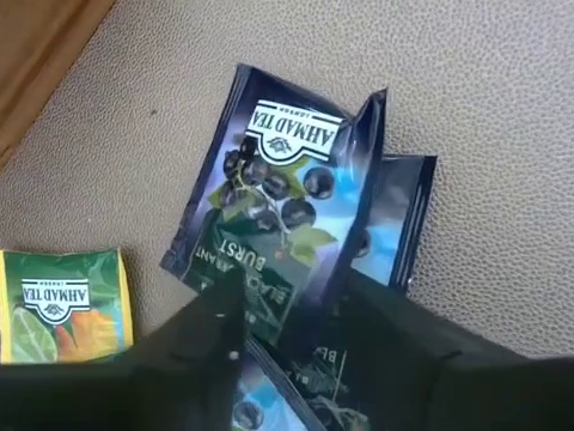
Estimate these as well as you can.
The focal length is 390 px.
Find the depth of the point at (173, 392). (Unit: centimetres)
4.2 cm
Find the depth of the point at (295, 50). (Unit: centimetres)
13.0 cm
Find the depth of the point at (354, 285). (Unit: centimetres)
9.5 cm
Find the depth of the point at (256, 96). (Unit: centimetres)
11.4 cm
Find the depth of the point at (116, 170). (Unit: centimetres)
14.5 cm
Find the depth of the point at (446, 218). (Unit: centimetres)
12.0 cm
